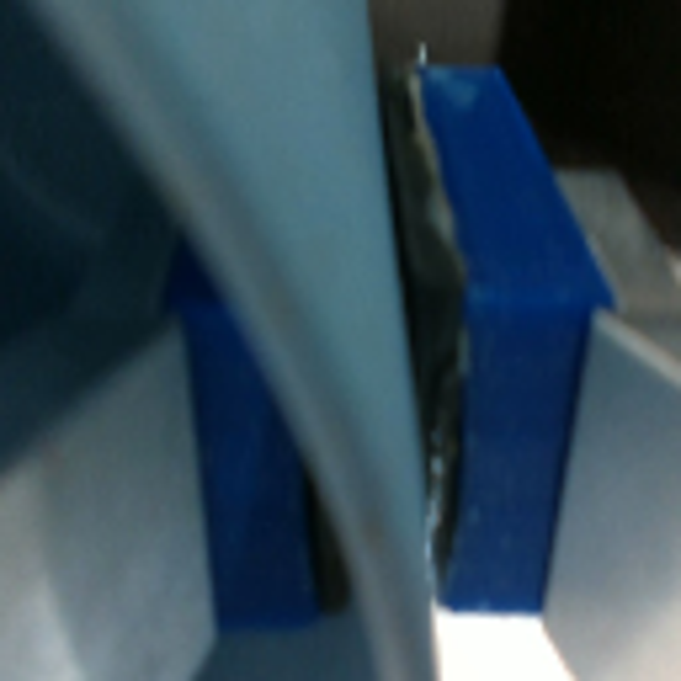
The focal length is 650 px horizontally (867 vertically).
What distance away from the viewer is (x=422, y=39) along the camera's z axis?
587mm

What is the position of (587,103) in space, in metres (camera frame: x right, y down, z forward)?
(0.224, -0.160, 0.604)

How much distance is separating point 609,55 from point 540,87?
0.065m

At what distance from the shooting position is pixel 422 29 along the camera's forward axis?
58.3 centimetres

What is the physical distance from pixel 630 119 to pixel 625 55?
43 millimetres

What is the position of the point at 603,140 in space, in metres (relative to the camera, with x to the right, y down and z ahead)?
(0.242, -0.137, 0.611)

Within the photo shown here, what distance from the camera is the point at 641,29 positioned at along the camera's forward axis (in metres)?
0.595

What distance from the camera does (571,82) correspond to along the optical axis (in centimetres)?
59.9

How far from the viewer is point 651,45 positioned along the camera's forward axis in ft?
1.963

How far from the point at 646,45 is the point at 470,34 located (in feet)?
0.527

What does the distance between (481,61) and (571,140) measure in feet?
0.336

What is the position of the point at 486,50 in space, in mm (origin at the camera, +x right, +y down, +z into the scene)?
(129, -192, 589)

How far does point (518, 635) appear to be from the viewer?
0.700 meters

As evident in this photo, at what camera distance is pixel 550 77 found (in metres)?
0.597

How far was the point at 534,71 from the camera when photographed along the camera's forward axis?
1.952ft

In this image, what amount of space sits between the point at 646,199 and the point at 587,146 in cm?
7.0

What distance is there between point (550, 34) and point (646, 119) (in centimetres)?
10.9

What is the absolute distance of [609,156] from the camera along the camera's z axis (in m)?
0.615
